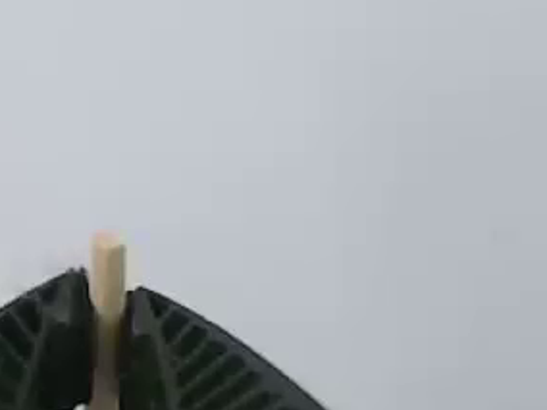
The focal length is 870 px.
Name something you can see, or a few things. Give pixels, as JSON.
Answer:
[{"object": "wooden chopstick", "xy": [103, 399]}]

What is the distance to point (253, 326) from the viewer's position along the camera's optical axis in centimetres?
55.0

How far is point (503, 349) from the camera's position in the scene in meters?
0.54

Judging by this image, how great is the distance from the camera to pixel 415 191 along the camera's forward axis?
20.13 inches

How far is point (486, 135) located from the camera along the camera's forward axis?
49.8 centimetres

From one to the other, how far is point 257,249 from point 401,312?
0.09 meters

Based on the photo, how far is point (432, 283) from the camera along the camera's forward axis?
531 mm

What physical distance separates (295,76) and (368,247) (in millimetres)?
110

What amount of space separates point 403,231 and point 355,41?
4.49 inches

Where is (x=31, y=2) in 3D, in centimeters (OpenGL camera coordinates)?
(-13.8, 11.6, -48.2)

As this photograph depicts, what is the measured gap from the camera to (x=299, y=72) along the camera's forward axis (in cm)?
49.1

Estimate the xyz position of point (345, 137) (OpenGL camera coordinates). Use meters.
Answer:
(0.040, 0.038, -0.502)

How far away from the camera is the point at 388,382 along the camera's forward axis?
1.826 ft

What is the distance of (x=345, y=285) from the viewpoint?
0.54 metres

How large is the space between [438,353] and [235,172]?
160 mm
